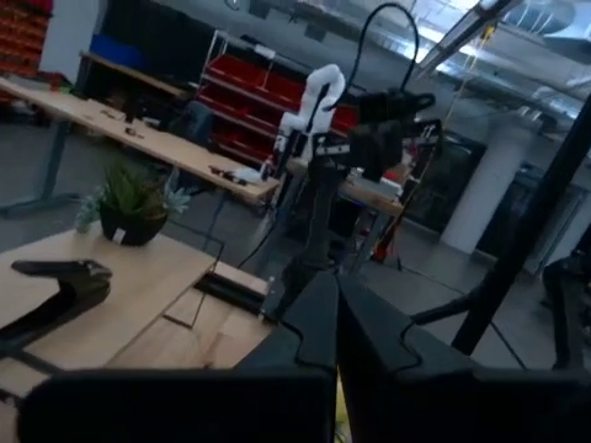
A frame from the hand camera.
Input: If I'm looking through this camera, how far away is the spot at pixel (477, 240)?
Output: 464.8 cm from the camera.
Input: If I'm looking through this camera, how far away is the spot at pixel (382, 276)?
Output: 379.8 cm from the camera.
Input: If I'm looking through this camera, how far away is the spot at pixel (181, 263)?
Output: 62.2 cm from the camera.
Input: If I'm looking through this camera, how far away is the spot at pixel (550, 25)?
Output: 324.0 cm from the camera.
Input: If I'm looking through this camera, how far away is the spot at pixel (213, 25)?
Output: 442.1 cm from the camera.
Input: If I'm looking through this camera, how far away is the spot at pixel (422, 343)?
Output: 6.6 cm from the camera.
